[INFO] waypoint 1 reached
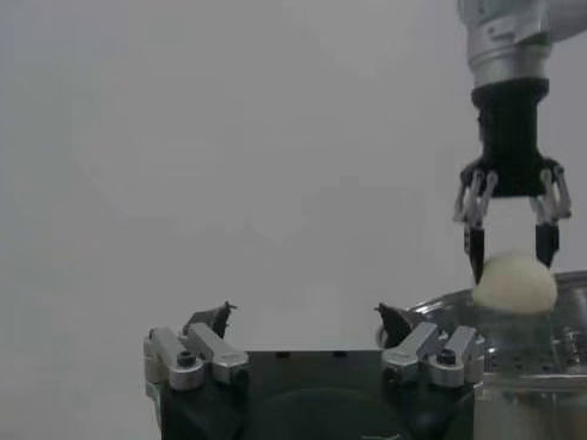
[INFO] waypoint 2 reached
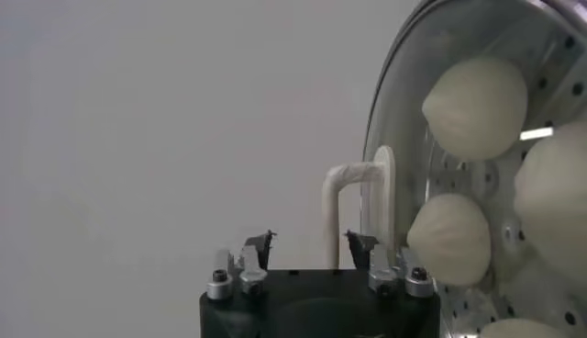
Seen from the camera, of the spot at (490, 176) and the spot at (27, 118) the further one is the spot at (27, 118).
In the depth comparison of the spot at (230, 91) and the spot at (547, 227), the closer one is the spot at (547, 227).
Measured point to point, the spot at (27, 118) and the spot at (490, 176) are 0.631 m apart.
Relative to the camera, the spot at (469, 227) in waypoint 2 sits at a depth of 0.223 m.
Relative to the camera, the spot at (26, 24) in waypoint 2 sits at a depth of 0.491 m.
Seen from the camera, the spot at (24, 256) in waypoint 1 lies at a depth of 0.575 m.
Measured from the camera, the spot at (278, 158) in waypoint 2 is 0.506 m away.
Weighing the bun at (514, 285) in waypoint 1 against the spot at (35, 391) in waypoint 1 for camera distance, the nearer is the bun at (514, 285) in waypoint 1.
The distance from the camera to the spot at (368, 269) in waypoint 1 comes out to 0.637 m.
